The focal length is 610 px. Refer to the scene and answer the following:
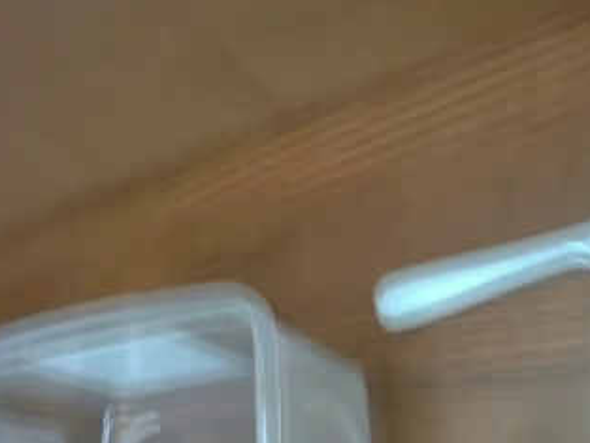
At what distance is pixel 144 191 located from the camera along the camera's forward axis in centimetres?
41.0

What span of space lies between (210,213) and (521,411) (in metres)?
0.212

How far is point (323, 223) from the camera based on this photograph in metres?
0.325

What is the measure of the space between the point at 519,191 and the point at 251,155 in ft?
0.534

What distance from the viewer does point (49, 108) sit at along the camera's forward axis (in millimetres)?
354

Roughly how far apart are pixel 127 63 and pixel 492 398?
236mm

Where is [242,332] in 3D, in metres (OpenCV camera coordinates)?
(-0.018, 0.040, 0.223)

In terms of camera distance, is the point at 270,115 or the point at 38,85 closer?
the point at 38,85

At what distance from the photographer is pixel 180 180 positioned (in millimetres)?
396

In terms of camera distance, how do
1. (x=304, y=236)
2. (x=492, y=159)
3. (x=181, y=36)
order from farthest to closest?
(x=304, y=236)
(x=181, y=36)
(x=492, y=159)

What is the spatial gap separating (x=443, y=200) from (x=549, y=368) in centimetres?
9.5

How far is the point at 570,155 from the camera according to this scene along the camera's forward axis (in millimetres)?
264

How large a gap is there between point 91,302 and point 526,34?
297 mm

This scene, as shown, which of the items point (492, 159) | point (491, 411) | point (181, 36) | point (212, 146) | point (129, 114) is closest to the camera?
point (491, 411)

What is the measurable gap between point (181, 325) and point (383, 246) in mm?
113

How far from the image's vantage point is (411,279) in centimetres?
28.5

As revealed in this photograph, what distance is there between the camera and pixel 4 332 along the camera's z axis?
0.271 m

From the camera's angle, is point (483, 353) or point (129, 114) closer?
point (483, 353)

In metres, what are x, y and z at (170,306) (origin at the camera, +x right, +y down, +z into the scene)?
(-0.043, 0.030, 0.226)

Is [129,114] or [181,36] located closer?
[181,36]

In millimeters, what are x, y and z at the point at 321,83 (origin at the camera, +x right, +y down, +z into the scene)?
(16, -74, 339)

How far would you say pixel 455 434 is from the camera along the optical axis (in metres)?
0.247

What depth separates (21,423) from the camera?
1.093 feet
